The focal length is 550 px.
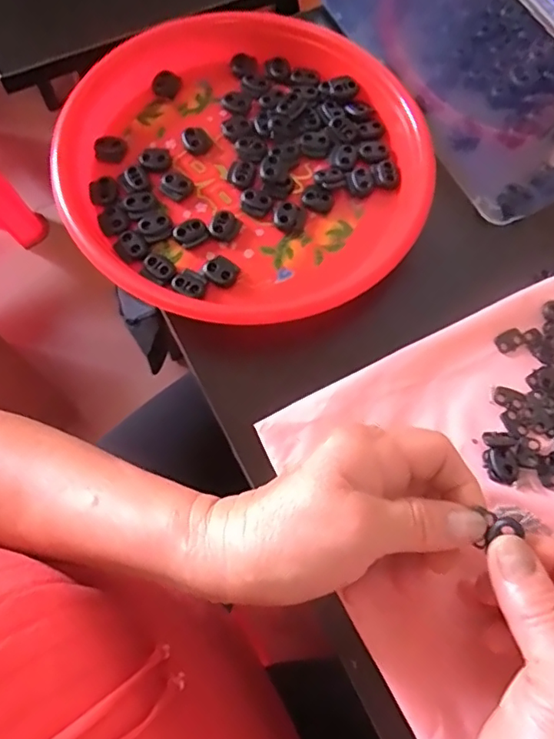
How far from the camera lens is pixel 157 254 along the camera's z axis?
357 millimetres

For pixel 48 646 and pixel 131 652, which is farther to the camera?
pixel 131 652

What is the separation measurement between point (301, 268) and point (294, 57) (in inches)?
7.17

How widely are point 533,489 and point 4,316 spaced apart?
1078 mm

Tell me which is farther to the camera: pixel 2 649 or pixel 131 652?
pixel 131 652

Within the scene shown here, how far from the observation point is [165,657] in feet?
0.93

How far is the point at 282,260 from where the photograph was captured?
14.19 inches

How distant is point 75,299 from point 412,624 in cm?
105.2

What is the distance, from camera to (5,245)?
1130 mm

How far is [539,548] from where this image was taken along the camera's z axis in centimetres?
24.6

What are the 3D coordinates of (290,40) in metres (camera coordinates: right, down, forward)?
(0.010, -0.249, 0.419)

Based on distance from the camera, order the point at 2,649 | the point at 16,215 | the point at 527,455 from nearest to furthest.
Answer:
the point at 2,649
the point at 527,455
the point at 16,215

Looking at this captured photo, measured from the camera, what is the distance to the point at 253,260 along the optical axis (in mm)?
361

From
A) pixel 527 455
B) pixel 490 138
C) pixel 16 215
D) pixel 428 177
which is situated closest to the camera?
pixel 527 455

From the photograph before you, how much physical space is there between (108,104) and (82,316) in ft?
2.75

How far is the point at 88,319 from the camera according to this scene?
3.875ft

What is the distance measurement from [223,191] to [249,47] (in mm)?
132

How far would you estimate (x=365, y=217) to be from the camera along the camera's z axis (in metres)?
0.38

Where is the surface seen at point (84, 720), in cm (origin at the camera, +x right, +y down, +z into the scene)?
(-7.5, 13.6, 21.6)

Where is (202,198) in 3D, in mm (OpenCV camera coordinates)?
(-50, -115, 374)

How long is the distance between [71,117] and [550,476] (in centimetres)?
37.4

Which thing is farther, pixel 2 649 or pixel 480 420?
pixel 480 420

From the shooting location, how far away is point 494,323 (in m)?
0.35
